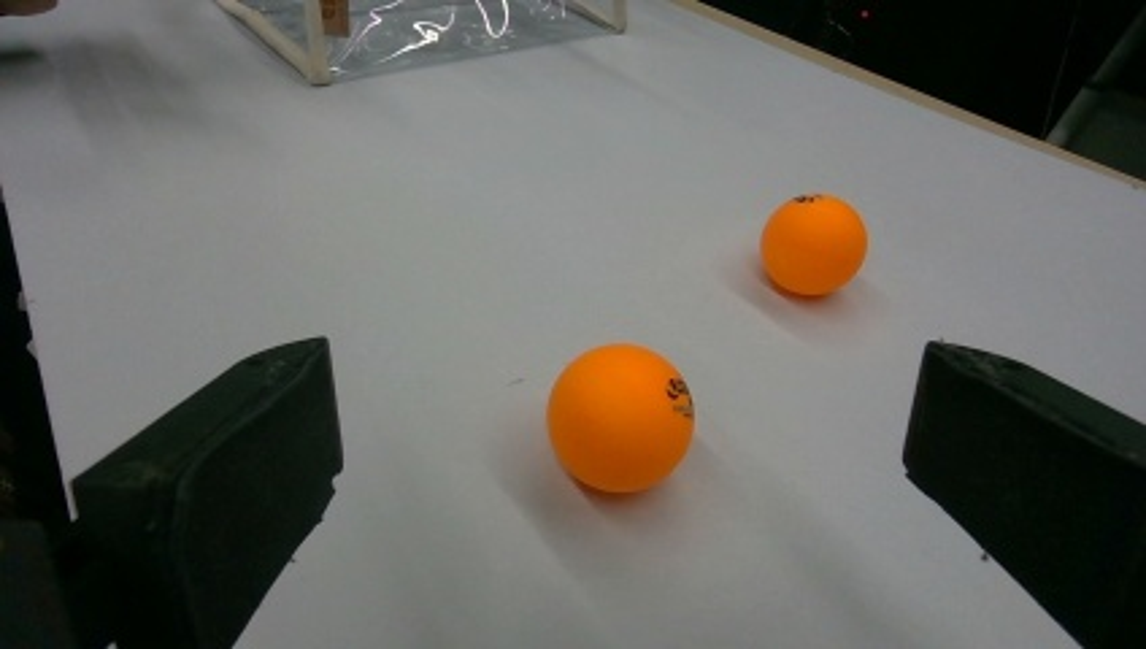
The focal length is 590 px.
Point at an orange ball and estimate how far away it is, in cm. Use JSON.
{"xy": [617, 415], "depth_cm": 14.6}
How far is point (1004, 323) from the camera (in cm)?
24.6
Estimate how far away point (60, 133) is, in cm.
28.0
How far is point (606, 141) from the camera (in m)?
0.33
